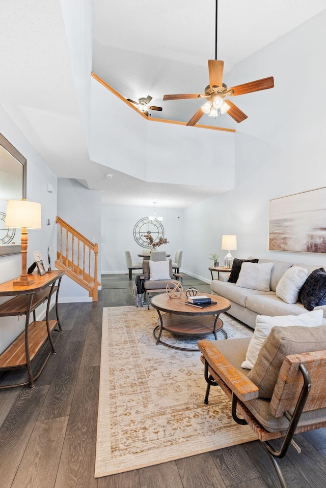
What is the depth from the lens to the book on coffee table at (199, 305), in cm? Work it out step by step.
Opposite edges: (184, 304), (216, 304)
Actual size across the view ≈ 38.8 cm
Apparent size = 216 - 184 = 32 px
Focal length ≈ 230 px
Distance from the camera = focal length * actual size / apparent size = 230 * 38.8 / 32 = 278.9 cm
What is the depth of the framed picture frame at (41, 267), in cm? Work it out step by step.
Opposite edges: (38, 260), (43, 275)
Actual size across the view ≈ 18.5 cm
Apparent size = sqrt((43 - 38)^2 + (275 - 260)^2) = 16 px
Distance from the camera = focal length * actual size / apparent size = 230 * 18.5 / 16 = 265.9 cm
